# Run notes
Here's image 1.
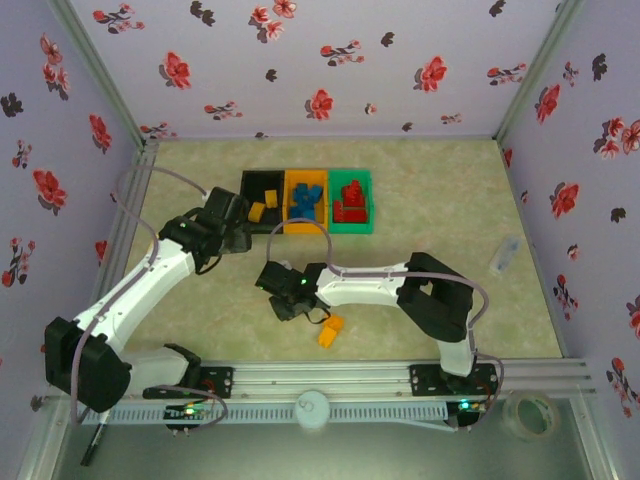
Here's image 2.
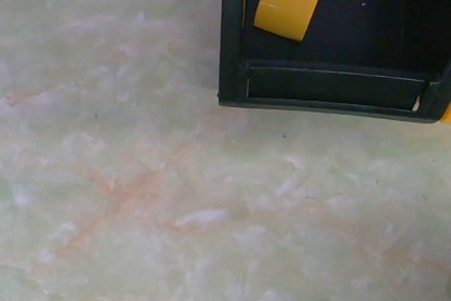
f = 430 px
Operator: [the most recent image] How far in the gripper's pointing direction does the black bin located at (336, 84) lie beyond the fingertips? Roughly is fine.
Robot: Approx. 145 mm.
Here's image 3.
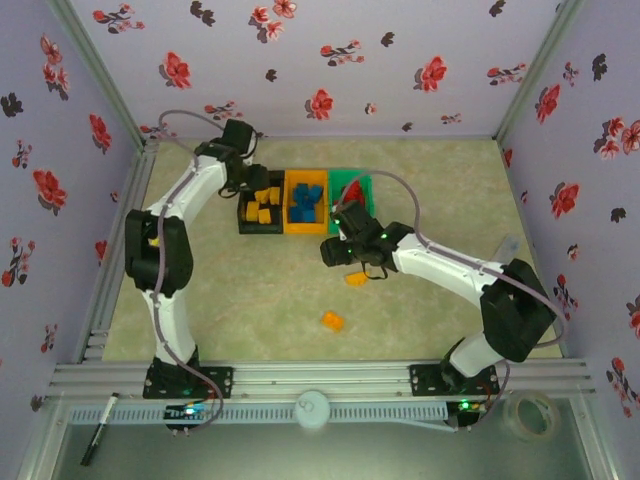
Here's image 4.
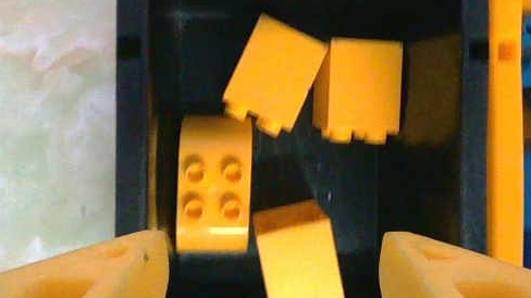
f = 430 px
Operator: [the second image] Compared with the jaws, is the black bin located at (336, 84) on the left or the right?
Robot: Right.
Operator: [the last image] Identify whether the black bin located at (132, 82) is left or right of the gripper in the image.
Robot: Left.
